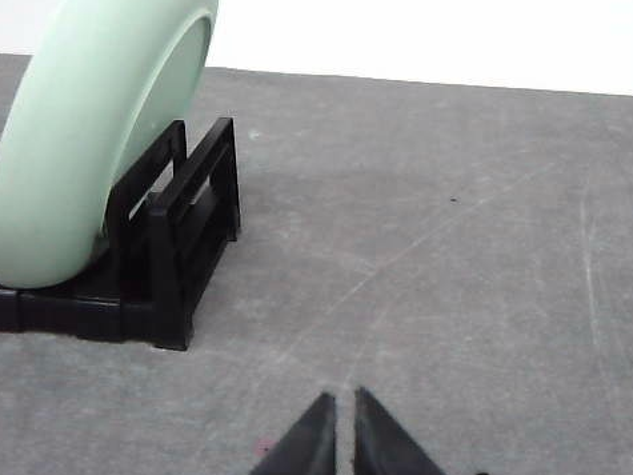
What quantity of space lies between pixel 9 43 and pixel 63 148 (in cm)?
59.2

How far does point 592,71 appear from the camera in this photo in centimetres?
66.5

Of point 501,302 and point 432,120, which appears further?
point 432,120

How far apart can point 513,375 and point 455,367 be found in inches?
1.12

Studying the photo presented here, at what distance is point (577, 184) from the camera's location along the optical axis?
0.475 m

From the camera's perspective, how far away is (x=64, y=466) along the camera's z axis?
0.242 metres

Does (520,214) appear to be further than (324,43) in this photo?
No

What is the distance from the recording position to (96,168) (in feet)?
0.786

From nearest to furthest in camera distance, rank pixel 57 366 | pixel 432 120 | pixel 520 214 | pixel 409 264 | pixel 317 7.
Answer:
pixel 57 366 < pixel 409 264 < pixel 520 214 < pixel 432 120 < pixel 317 7

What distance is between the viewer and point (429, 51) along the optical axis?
2.221 feet

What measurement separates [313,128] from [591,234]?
0.264 m

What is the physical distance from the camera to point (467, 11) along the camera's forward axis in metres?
0.652

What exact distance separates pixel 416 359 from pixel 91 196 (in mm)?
168

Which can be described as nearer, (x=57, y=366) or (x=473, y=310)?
(x=57, y=366)

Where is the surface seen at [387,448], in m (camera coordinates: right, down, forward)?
(0.011, 0.034, 0.096)

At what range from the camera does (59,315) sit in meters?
0.304

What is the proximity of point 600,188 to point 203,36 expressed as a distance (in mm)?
328

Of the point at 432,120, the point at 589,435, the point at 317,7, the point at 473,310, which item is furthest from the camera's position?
the point at 317,7

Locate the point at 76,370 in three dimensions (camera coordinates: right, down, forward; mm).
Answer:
(-113, 63, 289)

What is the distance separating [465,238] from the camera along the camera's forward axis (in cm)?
40.2

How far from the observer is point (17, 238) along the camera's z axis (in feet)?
0.789

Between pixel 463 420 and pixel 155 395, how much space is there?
14.0 cm

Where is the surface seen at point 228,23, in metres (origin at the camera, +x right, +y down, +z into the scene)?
(-0.097, -0.236, 0.688)
